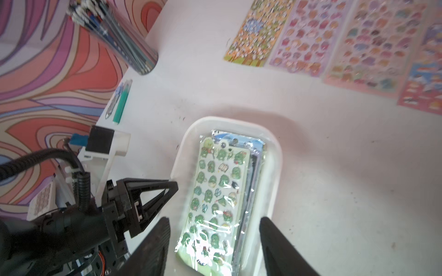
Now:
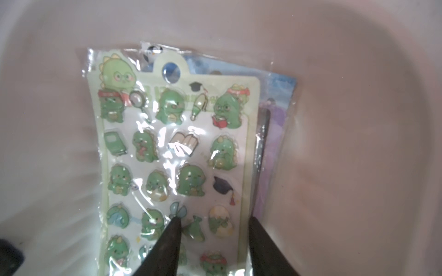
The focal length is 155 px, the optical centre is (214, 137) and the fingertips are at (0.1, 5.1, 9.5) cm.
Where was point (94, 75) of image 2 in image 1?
[202, 143]
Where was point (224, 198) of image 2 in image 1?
[235, 189]
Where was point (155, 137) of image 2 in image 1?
[215, 164]
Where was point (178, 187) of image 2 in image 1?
[219, 183]
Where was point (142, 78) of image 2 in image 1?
[215, 145]
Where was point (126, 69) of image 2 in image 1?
[211, 142]
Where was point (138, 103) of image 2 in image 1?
[212, 152]
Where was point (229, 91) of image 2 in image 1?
[240, 152]
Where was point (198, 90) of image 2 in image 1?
[230, 151]
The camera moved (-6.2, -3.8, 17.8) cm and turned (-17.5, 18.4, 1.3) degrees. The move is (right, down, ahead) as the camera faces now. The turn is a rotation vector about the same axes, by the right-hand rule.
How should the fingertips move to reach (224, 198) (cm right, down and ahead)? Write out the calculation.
Same point in image 1: (235, 189)
Lens distortion: small, but non-square pixels can throw off triangulation
Depth ≈ 9.8 cm
Right of the camera ≈ 0.6 cm
Down from the camera ≈ 3.6 cm
From the fingertips = (right, down, depth) − fingertips = (0.6, 3.6, 9.8) − (0.1, 5.1, 9.5) = (0.5, -1.5, 0.3) cm
If I closed now, would that point be between the fingertips? maybe
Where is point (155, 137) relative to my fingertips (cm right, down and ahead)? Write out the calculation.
Same point in image 1: (215, 164)
Lens distortion: small, but non-square pixels can throw off triangulation
Depth ≈ 9.6 cm
Right of the camera = (x − centre x) × depth ÷ focal length = (155 − 214) × 9.6 ÷ 155 = -3.7 cm
Down from the camera = (y − centre y) × depth ÷ focal length = (137 − 137) × 9.6 ÷ 155 = 0.0 cm
From the fingertips = (right, down, depth) − fingertips = (-3.7, 0.0, 9.6) − (0.1, 5.1, 9.5) = (-3.8, -5.1, 0.1) cm
If I closed now, would that point be between the fingertips? no
